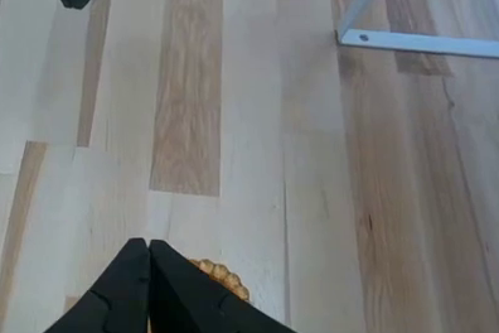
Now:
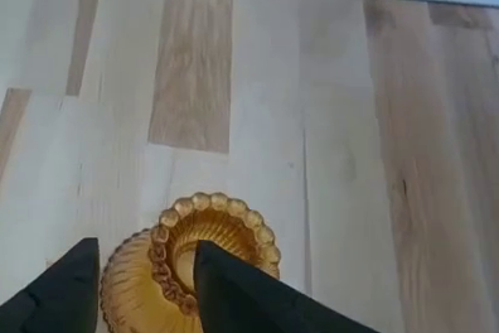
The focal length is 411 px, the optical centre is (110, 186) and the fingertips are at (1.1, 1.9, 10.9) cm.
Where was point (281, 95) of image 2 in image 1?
[264, 141]
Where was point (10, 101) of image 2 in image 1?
[29, 153]
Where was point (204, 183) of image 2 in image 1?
[199, 224]
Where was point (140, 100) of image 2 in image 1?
[142, 149]
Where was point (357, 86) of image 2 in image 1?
[330, 131]
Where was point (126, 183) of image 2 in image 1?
[132, 226]
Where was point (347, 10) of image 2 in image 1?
[322, 61]
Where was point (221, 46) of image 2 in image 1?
[211, 96]
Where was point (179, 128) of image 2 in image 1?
[176, 174]
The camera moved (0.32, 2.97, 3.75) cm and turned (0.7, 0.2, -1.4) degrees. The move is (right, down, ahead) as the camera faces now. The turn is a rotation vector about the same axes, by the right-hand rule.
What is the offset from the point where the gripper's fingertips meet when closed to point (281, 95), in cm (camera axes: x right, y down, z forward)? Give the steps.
Same point in image 1: (264, 141)
Lens distortion: small
Corrected for the turn = (264, 141) rotated by (-0.7, -0.2, 1.4) degrees = (263, 150)
Parallax in y = 150 - 95 = 55 px
Pixels from centre = 150 - 186 = -36 px
Depth = (focal length * move down - pixels from centre * move ahead) / parallax = (411 * 2.97 - (-36) * 3.75) / 55 = (1220.67 - (-135)) / 55 = 1355.67 / 55 = 24.6 cm
Right of the camera = (x - centre x) * depth / focal length = (281 - 110) * 24.6 / 411 = 10.2 cm
Down from the camera = (y - centre y) * depth / focal length = (95 - 186) * 24.6 / 411 = -5.4 cm
Offset = (right, down, depth) - fingertips = (10.2, -5.4, 24.6) - (1.1, 1.9, 10.9) = (9.1, -7.3, 13.7) cm
Between the fingers? no
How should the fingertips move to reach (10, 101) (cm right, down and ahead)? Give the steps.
Same point in image 1: (29, 153)
Lens distortion: small
Corrected for the turn = (29, 153) rotated by (-0.7, -0.2, 1.4) degrees = (28, 156)
Parallax in y = 156 - 101 = 55 px
Pixels from centre = 156 - 186 = -30 px
Depth = (focal length * move down - pixels from centre * move ahead) / parallax = (411 * 2.97 - (-30) * 3.75) / 55 = (1220.67 - (-112.5)) / 55 = 1333.17 / 55 = 24.2 cm
Right of the camera = (x - centre x) * depth / focal length = (10 - 110) * 24.2 / 411 = -5.9 cm
Down from the camera = (y - centre y) * depth / focal length = (101 - 186) * 24.2 / 411 = -5.0 cm
Offset = (right, down, depth) - fingertips = (-5.9, -5.0, 24.2) - (1.1, 1.9, 10.9) = (-7.0, -6.9, 13.3) cm
Between the fingers? no
